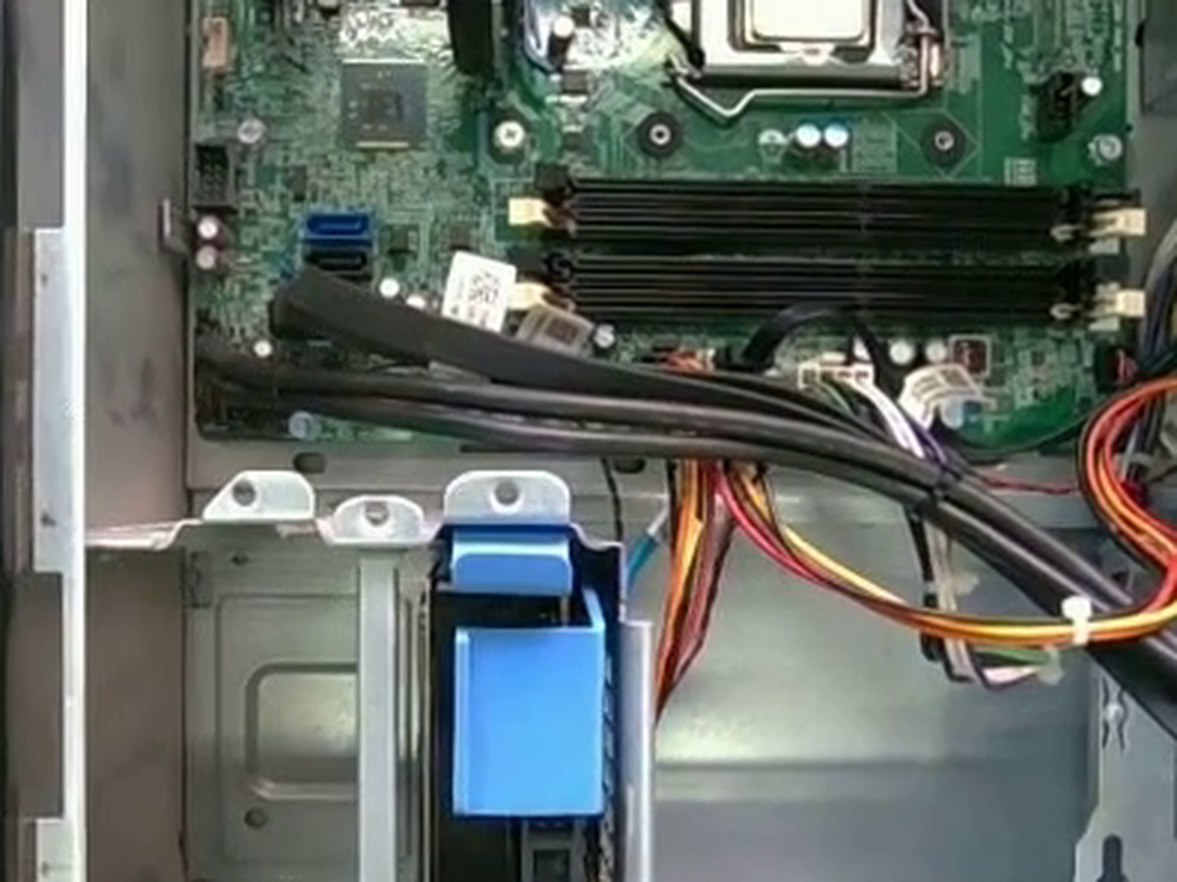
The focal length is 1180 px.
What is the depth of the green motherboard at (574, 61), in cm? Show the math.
Actual span ≈ 24.6 cm
Edge pixels: (192, 61), (1124, 61)
Span in the image = 1124 - 192 = 932 px
Depth = focal length * actual span / span in the image = 1180 * 24.6 / 932 = 31.1 cm
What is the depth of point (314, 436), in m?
0.30
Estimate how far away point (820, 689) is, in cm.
32.6
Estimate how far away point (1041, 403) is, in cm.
31.1
